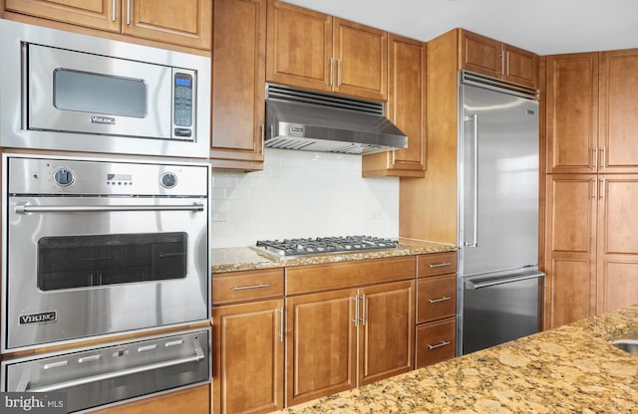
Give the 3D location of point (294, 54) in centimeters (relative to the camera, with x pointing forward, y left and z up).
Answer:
(235, 16, 99)

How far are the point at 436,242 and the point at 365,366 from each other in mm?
1095

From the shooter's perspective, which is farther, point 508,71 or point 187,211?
point 508,71

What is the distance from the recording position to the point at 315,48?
2.42 metres

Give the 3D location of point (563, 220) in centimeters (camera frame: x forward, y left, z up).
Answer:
(307, -207, -11)

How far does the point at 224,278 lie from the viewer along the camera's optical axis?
73.0 inches

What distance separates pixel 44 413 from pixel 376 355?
1703mm

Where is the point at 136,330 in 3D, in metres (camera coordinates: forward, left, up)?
(1.59, 0.80, -0.55)

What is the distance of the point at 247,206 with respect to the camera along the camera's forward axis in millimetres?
2568

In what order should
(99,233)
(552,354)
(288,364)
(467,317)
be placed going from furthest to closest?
(467,317)
(288,364)
(99,233)
(552,354)

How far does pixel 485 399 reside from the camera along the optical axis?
658 mm

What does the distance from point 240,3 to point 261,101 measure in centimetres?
58

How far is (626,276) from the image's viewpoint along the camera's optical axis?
9.61ft

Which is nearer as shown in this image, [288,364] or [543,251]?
[288,364]

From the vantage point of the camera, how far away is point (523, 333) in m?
2.91

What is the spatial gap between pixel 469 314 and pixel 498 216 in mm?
783

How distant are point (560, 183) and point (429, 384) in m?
3.04

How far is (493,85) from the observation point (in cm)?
281

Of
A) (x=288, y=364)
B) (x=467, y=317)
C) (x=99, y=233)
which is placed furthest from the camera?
(x=467, y=317)

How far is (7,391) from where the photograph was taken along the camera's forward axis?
1396 millimetres

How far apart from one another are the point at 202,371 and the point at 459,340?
5.97 ft

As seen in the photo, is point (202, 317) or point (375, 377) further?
point (375, 377)

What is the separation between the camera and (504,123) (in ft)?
9.21
